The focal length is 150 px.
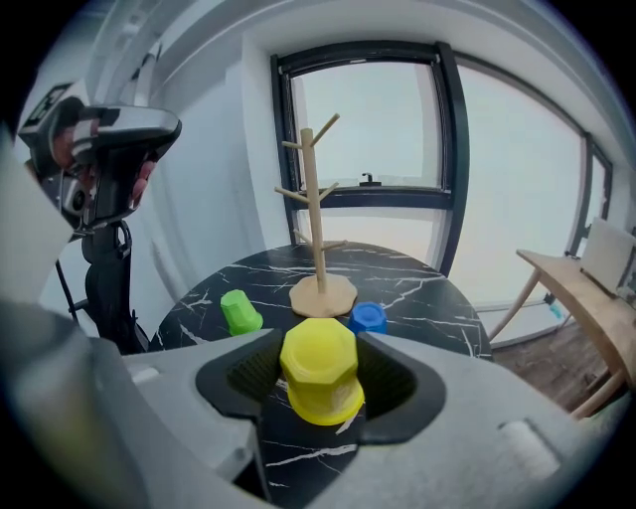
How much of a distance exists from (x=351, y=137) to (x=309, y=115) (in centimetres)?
27.3

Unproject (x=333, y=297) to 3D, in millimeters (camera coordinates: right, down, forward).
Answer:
(29, 95, 323)

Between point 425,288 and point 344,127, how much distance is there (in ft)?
2.764

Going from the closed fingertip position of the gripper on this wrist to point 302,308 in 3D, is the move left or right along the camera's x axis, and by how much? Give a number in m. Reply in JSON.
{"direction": "left", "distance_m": 0.030}

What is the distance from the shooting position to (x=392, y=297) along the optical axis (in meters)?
0.316

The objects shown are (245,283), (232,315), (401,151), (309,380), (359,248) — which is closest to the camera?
(309,380)

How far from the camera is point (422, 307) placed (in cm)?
27.3

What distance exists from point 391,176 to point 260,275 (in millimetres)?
802

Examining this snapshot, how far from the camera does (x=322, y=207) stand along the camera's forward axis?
81.7cm

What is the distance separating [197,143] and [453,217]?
4.409 feet

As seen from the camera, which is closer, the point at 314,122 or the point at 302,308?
the point at 302,308

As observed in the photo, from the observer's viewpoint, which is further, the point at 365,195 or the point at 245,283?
the point at 365,195

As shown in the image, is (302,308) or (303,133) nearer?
(303,133)

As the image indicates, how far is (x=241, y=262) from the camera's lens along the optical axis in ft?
1.855

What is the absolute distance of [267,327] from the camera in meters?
0.273

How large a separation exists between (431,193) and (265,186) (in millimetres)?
818

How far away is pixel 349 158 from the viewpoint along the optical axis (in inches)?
28.72

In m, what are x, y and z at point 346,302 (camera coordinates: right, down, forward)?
(0.056, 0.103, 0.310)

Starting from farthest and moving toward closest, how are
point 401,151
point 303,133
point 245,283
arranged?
point 401,151 > point 245,283 > point 303,133

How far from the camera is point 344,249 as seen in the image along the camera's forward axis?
59.2 centimetres

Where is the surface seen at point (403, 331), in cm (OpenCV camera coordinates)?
(15.4, 14.1, 23.7)

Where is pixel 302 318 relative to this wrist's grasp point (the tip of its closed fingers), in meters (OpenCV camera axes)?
(-0.029, 0.077, 0.183)

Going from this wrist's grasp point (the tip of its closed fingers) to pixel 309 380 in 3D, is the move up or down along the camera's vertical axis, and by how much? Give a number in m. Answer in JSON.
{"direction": "down", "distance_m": 0.022}

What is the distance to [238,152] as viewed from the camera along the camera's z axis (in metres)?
0.492

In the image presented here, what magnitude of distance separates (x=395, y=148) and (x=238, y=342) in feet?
3.096

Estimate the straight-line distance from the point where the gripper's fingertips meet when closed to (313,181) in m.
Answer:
0.223

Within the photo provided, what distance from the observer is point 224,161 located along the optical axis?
52.4cm
